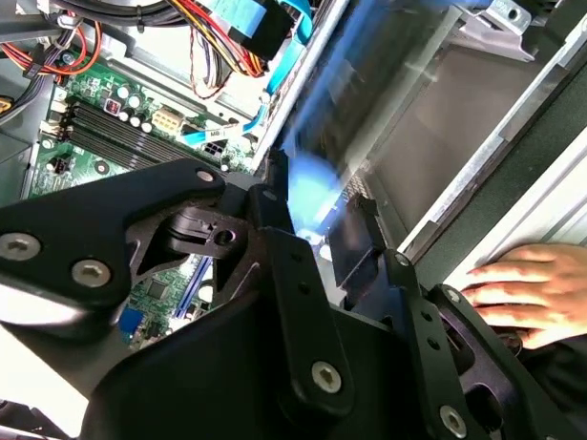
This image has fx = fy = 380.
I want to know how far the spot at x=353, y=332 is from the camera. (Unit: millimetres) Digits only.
86

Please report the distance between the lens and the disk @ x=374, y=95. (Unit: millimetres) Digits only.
161

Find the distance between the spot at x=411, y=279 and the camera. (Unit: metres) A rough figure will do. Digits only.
0.11

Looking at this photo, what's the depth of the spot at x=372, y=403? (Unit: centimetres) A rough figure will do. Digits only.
7

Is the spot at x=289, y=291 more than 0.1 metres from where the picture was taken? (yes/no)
no

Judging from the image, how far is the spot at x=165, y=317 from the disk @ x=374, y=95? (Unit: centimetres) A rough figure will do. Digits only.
34

